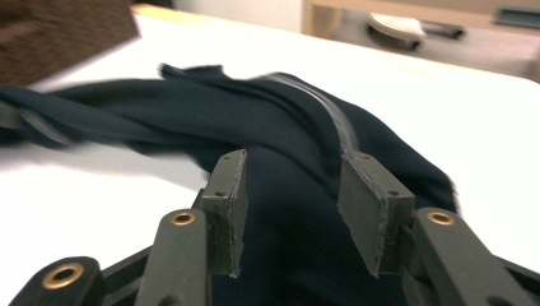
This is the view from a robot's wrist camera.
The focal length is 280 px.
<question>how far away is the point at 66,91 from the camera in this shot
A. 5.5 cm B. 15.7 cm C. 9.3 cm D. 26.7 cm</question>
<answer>D.</answer>
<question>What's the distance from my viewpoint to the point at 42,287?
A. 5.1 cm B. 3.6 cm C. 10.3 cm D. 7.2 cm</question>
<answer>A.</answer>
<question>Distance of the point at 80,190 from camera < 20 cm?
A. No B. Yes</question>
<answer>A.</answer>
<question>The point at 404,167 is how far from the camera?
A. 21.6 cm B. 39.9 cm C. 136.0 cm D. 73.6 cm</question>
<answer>A.</answer>
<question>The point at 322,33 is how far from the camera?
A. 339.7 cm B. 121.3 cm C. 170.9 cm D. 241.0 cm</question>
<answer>C.</answer>
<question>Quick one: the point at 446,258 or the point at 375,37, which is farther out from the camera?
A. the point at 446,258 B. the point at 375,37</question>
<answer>B.</answer>
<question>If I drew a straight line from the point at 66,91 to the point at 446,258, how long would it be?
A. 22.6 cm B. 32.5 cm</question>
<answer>B.</answer>
